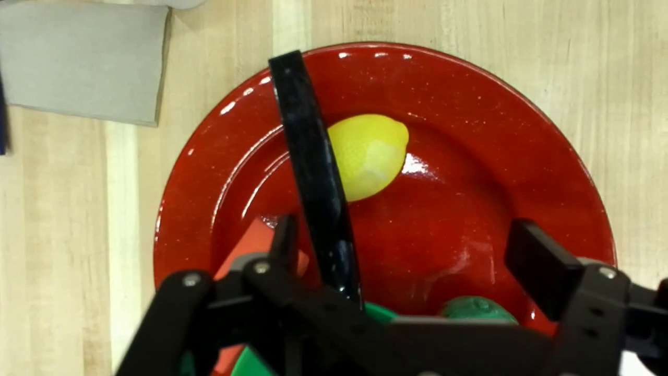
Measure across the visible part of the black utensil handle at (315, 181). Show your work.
Physical span ≈ 2.0 cm
Opposite edges: (296, 186), (340, 175)
Apparent span = √((340 − 296)² + (186 − 175)²) = 45 px
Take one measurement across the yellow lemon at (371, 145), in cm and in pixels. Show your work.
Physical span ≈ 4.3 cm
Opposite edges: (363, 114), (383, 188)
Apparent span = √((383 − 363)² + (188 − 114)²) = 77 px
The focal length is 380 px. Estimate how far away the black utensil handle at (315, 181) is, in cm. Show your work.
Depth = focal length × physical span ÷ apparent span = 380 × 2.0 ÷ 45 = 16.9 cm
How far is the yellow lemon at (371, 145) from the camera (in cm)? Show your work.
Depth = focal length × physical span ÷ apparent span = 380 × 4.3 ÷ 77 = 21.2 cm
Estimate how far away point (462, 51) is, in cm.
22.2
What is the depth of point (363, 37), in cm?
23.6
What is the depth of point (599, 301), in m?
0.09
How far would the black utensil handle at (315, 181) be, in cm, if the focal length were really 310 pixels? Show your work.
Depth = focal length × physical span ÷ apparent span = 310 × 2.0 ÷ 45 = 13.8 cm
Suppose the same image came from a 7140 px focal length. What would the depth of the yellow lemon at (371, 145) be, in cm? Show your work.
Depth = focal length × physical span ÷ apparent span = 7140 × 4.3 ÷ 77 = 398.7 cm
